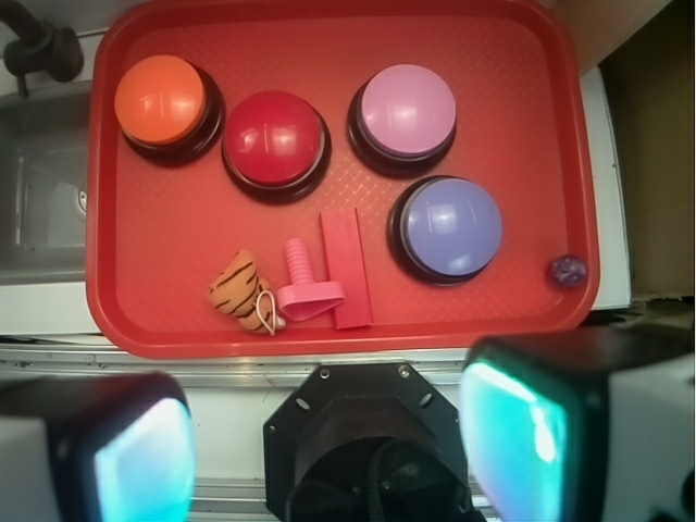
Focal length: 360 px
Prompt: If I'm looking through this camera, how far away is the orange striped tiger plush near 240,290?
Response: 0.24 m

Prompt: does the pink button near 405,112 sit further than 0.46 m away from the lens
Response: no

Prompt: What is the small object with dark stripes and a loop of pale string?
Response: It looks like a small tiger-striped plush toy with a string loop attached.

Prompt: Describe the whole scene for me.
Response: A red tray holds four domed buttons with dark bases, along with a striped plush toy, a pink toy bolt, a flat pinkish-red block and a small purple ball. The tray sits next to a grey sink with a dark tap. Parts of a gripper with glowing blue-green pads show along the bottom of the photo.

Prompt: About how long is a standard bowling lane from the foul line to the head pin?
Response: It is about 60 feet, or roughly 18.3 metres, from the foul line to the head pin.

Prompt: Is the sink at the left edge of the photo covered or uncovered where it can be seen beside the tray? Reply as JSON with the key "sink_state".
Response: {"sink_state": "uncovered"}

